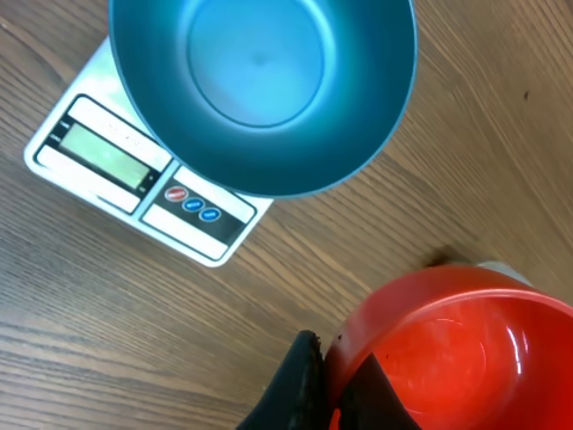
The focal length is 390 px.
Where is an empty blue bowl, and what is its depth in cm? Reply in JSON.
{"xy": [265, 83], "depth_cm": 27.1}
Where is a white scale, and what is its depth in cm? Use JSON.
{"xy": [86, 151], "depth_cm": 25.3}
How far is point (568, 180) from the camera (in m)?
0.49
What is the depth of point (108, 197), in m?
0.27
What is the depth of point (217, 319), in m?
0.34
